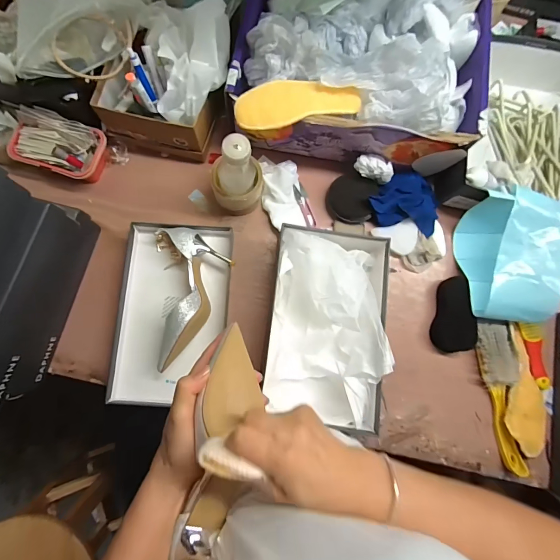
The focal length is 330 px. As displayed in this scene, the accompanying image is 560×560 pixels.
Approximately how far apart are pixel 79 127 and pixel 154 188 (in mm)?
164

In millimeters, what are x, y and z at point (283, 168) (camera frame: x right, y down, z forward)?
(3, -203, 594)

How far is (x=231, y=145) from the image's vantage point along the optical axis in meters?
0.443

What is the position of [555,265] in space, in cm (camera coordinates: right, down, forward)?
(42.3, -2.6, 55.1)

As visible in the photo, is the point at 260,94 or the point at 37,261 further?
the point at 260,94

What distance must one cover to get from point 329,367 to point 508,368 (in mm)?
297

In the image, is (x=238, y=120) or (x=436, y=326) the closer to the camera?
(x=238, y=120)

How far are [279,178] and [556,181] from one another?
0.505m

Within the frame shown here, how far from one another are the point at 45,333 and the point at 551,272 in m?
0.805

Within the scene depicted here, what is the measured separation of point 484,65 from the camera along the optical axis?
0.532 m

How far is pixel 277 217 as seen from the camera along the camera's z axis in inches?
23.80

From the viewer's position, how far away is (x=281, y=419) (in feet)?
0.988

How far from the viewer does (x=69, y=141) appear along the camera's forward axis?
1.843 feet

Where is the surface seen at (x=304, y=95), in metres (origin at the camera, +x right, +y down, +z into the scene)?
(0.036, -0.282, 0.494)

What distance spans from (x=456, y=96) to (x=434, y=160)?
103 mm

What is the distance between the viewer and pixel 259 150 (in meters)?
0.626

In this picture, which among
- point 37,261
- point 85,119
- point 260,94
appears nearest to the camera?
point 37,261

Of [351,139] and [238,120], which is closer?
[238,120]

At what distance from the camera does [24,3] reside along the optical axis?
1.533ft

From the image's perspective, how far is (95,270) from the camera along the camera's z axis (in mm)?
594

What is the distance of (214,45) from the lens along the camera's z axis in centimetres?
47.4

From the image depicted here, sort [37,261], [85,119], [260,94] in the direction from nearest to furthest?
[37,261] < [260,94] < [85,119]

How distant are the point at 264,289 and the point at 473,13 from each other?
0.581 meters
